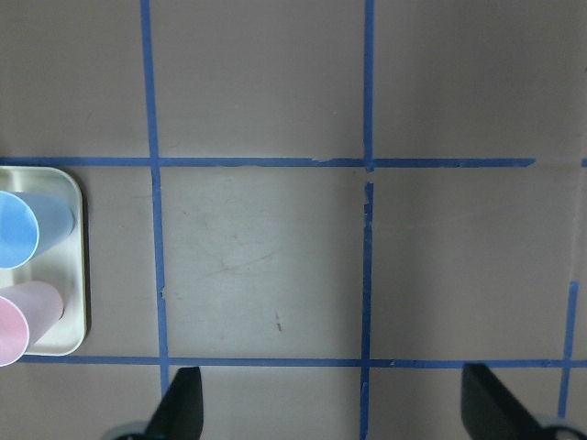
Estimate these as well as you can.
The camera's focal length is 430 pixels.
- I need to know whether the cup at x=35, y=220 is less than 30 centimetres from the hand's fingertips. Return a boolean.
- false
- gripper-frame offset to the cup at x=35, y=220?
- left 26.1 centimetres; up 3.1 centimetres; forward 24.5 centimetres
